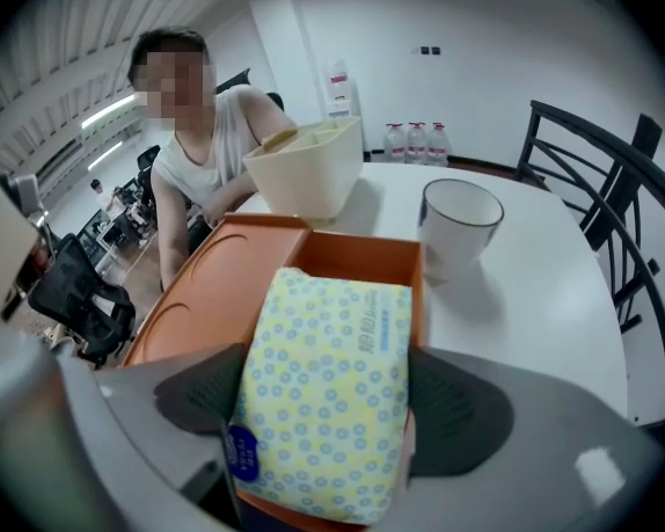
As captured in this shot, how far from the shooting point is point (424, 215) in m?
0.15

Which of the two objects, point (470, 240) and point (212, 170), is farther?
point (212, 170)

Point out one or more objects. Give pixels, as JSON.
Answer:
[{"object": "tissue pack", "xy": [322, 388]}]

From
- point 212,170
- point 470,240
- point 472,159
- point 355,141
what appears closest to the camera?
point 470,240

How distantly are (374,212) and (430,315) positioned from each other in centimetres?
18.6

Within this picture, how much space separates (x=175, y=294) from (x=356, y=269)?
8.58 inches

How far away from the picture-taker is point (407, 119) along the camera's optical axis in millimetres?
1607

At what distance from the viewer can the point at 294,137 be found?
0.966 feet

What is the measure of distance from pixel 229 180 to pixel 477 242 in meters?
0.57

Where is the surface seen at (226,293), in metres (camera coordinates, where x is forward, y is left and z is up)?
(0.151, 0.101, -0.027)

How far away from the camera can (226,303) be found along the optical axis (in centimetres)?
14.4

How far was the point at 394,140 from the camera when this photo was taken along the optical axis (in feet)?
5.53

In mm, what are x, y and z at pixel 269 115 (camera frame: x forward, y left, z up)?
(353, 162, 391)

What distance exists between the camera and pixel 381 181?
1.125ft

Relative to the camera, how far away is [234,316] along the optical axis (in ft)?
0.44

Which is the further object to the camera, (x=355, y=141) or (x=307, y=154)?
(x=355, y=141)

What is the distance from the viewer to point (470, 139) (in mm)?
1470

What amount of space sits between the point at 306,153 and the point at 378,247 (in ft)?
0.46
